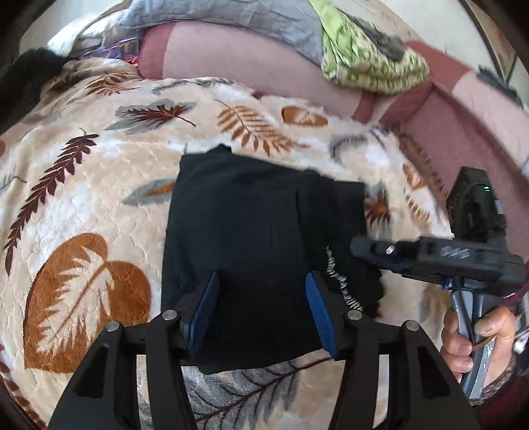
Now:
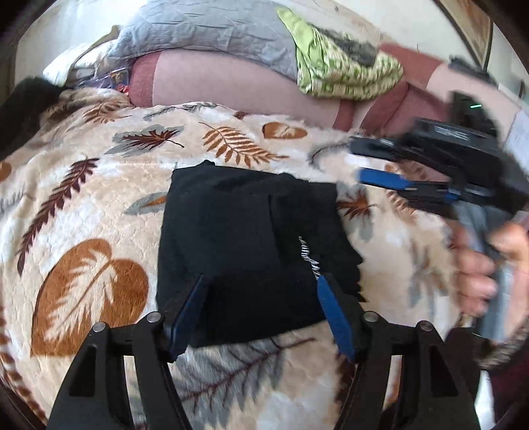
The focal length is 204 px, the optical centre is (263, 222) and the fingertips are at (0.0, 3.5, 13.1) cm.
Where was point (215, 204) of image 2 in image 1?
[232, 199]
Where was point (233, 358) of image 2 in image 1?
[247, 381]
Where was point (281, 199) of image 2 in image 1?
[306, 199]
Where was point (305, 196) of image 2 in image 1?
[331, 197]
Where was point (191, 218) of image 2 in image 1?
[203, 214]
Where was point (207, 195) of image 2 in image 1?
[222, 189]
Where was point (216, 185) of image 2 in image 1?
[233, 178]
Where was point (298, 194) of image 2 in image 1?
[323, 194]
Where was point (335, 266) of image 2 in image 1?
[358, 280]
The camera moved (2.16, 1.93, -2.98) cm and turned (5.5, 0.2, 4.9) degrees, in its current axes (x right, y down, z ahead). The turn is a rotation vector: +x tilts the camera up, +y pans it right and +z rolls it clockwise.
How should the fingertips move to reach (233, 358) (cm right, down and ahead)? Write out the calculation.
Same point in image 1: (247, 381)
Lens distortion: too large to triangulate
Estimated depth ≈ 13.3 cm
Right of the camera ≈ -2.4 cm
Down from the camera ≈ 10.7 cm
Offset = (right, down, depth) - fingertips = (-2.4, 10.7, 13.3) - (0.0, 3.5, 13.1) = (-2.4, 7.2, 0.2) cm
Is that point where the fingertips would close? no
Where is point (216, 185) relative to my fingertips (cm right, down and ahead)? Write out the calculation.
Same point in image 1: (233, 178)
Lens distortion: small
Corrected for the turn = (233, 178) rotated by (-5.5, -0.2, -4.9) degrees = (230, 201)
Parallax in y = 201 - 185 = 16 px
Pixels from centre = 201 - 222 = -21 px
Depth = (focal length × move down - pixels from centre × move ahead) / parallax = (204 × 1.93 - (-21) × (-2.98)) / 16 = (393.72 - 62.58) / 16 = 331.14 / 16 = 20.7 cm
Right of the camera ≈ -4.9 cm
Down from the camera ≈ -3.9 cm
Offset = (right, down, depth) - fingertips = (-4.9, -3.9, 20.7) - (0.0, 3.5, 13.1) = (-4.9, -7.4, 7.6) cm
Is that point where the fingertips would close? no
